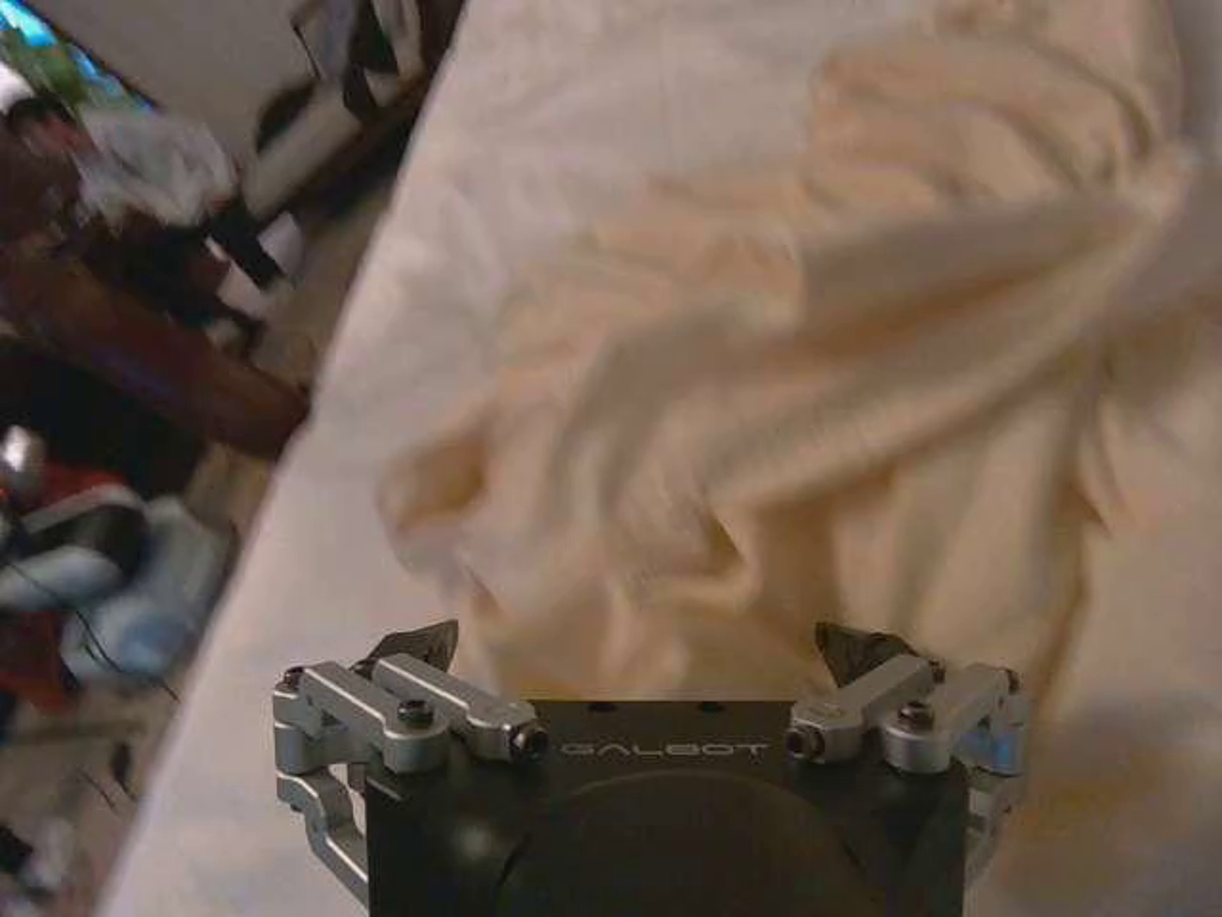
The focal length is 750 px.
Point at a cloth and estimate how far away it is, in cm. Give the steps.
Position in the image: (163, 167)
Edge pixels: (157, 113), (157, 218)
Size in the image = 218 − 113 = 105 px
True size ≈ 44.0 cm
Depth = focal length × true size ÷ size in the image = 750 × 44.0 ÷ 105 = 314.3 cm
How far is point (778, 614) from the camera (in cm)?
21.5
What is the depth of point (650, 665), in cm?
22.5
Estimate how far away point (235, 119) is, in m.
3.894
